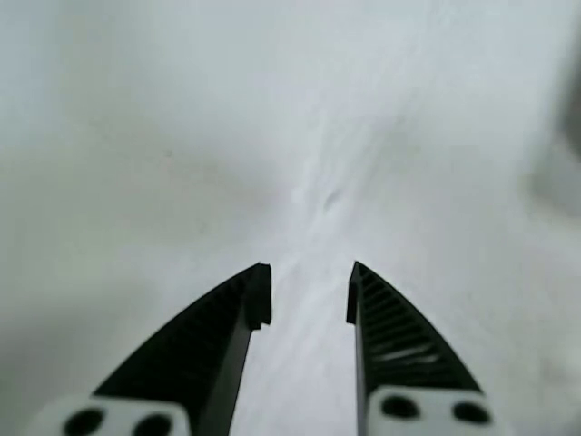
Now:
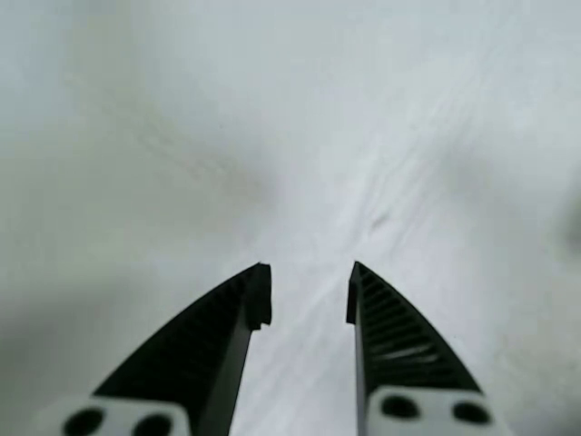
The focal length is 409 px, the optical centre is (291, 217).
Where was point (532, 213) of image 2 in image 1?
[486, 177]
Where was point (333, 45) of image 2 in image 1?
[269, 24]
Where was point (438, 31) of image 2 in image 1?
out of view
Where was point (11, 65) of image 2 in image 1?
out of view
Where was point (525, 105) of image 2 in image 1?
[471, 67]
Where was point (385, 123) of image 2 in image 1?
[329, 99]
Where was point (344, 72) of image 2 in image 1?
[283, 50]
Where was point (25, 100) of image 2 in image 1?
out of view
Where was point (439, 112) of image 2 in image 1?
[384, 82]
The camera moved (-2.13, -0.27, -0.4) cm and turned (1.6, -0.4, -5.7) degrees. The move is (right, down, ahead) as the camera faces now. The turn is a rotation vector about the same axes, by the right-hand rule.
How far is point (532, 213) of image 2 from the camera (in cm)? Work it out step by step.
In image 1: (486, 177)
Lens distortion: small
Without the rotation = (486, 177) rotated by (-1.6, 0.4, 5.7) degrees = (492, 208)
Shift in x = 492 - 532 = -40 px
Pixels from centre = 492 - 291 = 201 px
Depth = (focal length * move right - pixels from centre * move ahead) / shift = (409 * (-2.13) - 201 * (-0.4)) / (-40) = (-871.17 - (-80.4)) / (-40) = -790.77 / (-40) = 19.8 cm
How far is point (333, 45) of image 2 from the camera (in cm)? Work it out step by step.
In image 1: (269, 24)
Lens distortion: small
Without the rotation = (269, 24) rotated by (-1.6, 0.4, 5.7) degrees = (291, 37)
Shift in x = 291 - 333 = -42 px
Pixels from centre = 291 - 291 = 0 px
Depth = (focal length * move right - pixels from centre * move ahead) / shift = (409 * (-2.13) - 0 * (-0.4)) / (-42) = (-871.17 - 0) / (-42) = -871.17 / (-42) = 20.7 cm
